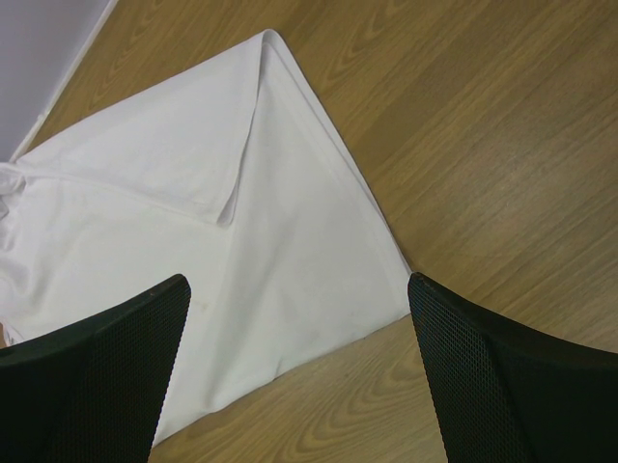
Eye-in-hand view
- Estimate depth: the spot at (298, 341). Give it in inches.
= 12.3
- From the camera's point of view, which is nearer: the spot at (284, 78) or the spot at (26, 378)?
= spot at (26, 378)
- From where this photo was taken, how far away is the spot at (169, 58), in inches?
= 15.8
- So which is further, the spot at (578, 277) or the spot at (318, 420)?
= spot at (318, 420)
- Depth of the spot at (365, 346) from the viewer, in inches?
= 11.3
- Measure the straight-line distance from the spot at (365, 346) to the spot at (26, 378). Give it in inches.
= 9.7
